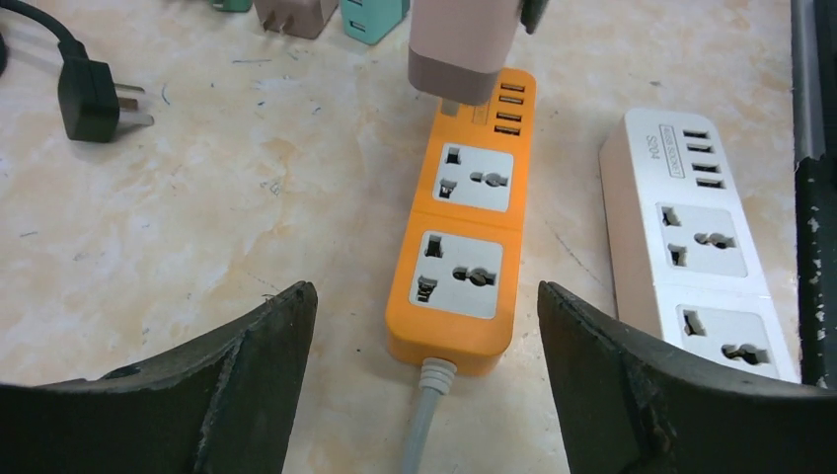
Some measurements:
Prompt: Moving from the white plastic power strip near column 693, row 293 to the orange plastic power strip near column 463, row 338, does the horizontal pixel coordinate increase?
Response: no

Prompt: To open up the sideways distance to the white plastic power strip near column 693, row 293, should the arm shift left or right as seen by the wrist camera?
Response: left

